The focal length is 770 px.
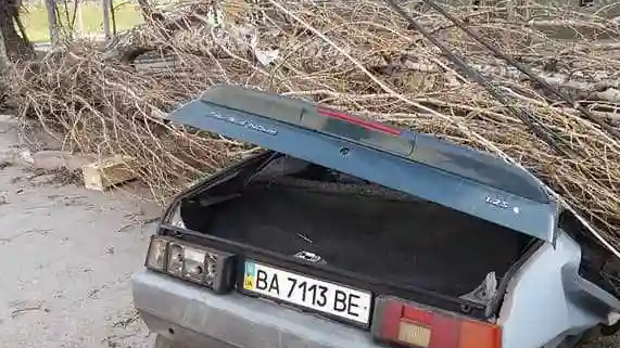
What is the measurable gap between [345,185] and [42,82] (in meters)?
6.74

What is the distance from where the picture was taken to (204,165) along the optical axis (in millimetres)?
6664

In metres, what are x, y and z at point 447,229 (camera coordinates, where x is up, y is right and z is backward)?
(-0.25, 0.62, -3.45)

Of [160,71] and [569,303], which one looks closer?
[569,303]

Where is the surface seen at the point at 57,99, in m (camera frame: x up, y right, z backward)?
(0.87, -2.92, -9.02)

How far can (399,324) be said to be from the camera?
2.56m

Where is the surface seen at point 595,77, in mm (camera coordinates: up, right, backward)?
(647, 1912, -5088)

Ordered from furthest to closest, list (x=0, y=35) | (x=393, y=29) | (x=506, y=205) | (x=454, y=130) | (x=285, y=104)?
(x=0, y=35) > (x=393, y=29) > (x=454, y=130) > (x=285, y=104) > (x=506, y=205)

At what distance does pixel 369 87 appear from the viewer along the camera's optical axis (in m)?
5.94

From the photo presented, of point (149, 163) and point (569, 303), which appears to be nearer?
point (569, 303)

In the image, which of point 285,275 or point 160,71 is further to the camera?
point 160,71

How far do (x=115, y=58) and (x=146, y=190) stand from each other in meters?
2.17

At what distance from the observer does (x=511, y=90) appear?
481cm

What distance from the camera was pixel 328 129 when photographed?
115 inches

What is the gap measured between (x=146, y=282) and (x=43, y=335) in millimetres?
1610

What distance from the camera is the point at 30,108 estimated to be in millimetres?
9906

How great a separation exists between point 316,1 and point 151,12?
7.96 feet

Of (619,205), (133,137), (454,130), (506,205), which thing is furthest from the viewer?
(133,137)

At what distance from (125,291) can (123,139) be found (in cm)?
292

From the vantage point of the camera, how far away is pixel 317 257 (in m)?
3.22

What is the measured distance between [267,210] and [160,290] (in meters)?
0.83

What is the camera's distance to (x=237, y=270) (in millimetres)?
2995

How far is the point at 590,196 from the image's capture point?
3923 millimetres
